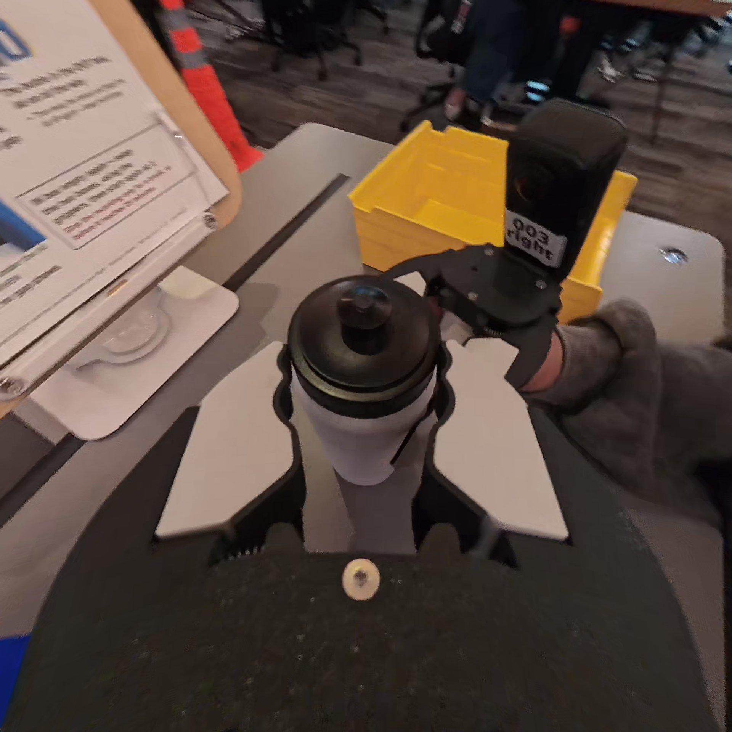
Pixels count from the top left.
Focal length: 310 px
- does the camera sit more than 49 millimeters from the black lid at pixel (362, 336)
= yes
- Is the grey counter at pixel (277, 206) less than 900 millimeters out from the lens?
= yes
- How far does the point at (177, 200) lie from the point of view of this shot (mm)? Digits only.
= 275
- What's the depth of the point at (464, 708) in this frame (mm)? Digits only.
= 37
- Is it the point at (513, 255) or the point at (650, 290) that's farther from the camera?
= point at (650, 290)
